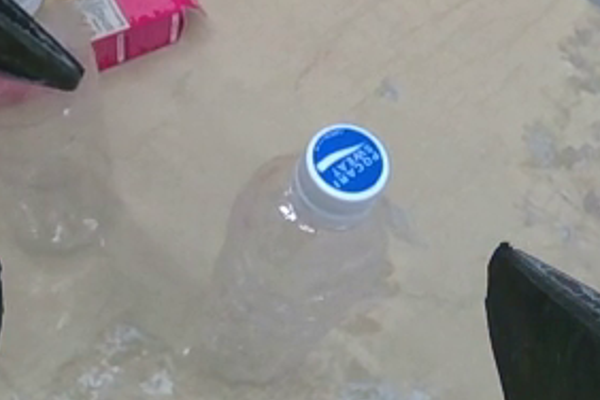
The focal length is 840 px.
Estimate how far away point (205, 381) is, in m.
0.450
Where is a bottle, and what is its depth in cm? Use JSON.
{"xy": [305, 247], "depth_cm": 31.0}
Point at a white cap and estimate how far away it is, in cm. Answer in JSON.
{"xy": [343, 173], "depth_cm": 28.1}
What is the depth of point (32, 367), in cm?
43.7
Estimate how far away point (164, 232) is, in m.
0.485
